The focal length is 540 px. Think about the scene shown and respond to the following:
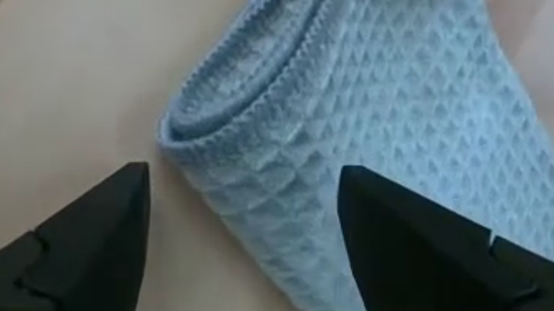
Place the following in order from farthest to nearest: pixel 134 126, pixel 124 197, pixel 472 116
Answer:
pixel 472 116 → pixel 134 126 → pixel 124 197

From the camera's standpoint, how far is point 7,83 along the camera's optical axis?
102 mm

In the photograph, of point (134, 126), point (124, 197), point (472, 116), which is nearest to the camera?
point (124, 197)

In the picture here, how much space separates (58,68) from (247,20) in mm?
45

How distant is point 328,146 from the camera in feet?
0.46

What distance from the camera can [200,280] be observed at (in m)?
0.14

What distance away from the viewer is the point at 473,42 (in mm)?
176

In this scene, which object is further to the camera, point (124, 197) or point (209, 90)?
point (209, 90)

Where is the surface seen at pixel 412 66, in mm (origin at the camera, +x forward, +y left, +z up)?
(161, -39, 26)

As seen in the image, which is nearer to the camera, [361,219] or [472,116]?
[361,219]

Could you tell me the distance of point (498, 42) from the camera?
7.27 inches

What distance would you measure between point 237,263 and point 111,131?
50 millimetres

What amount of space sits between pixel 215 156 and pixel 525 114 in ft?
0.42

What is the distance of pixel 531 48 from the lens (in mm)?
214

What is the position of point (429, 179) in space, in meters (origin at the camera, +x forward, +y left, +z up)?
(0.169, -0.045, -0.007)

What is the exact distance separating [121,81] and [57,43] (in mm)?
17

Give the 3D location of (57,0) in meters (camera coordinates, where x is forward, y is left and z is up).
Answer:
(0.106, 0.046, 0.033)

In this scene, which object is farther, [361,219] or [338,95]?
[338,95]

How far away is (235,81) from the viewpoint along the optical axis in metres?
0.12

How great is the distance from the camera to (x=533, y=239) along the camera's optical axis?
8.18 inches

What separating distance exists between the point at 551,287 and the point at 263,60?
7.8cm

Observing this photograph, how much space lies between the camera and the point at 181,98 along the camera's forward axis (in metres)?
0.12

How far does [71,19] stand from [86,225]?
0.05 m
